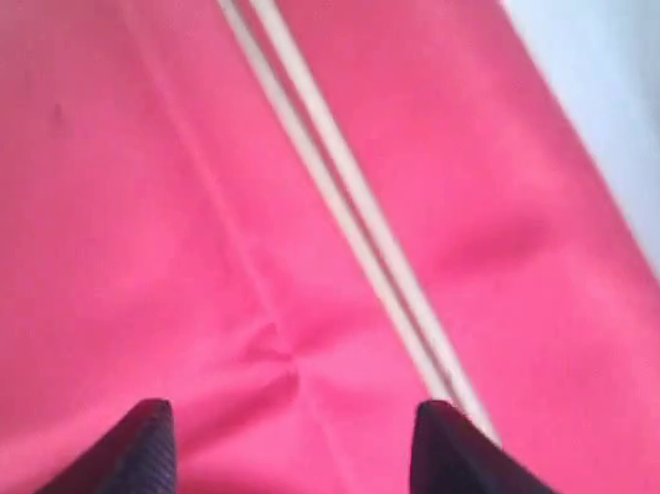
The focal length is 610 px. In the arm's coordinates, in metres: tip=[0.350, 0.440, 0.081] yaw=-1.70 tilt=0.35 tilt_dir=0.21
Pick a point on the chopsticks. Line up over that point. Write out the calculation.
Chopsticks: at (343, 200)
Spot straight below the gripper: (322, 364)
Gap right in the picture ~ 0.006 m
Gap up in the picture ~ 0.057 m
Picture right, in the arm's axes = (cos(yaw), sin(yaw)) = (cos(-1.70), sin(-1.70)) = (-0.129, -0.992)
Picture up, in the arm's axes = (-sin(yaw), cos(yaw)) = (0.992, -0.129)
Move = gap right * picture right + gap up * picture up = 0.006 * (-0.129, -0.992) + 0.057 * (0.992, -0.129) = (0.056, -0.013) m
Target = tip + move = (0.350, 0.440) + (0.056, -0.013) = (0.406, 0.427) m
Length of the move = sqrt(0.056**2 + (-0.013)**2) = 0.057 m
Lined up before moving (within 0.02 m)? 0.057 >= 0.02, so no
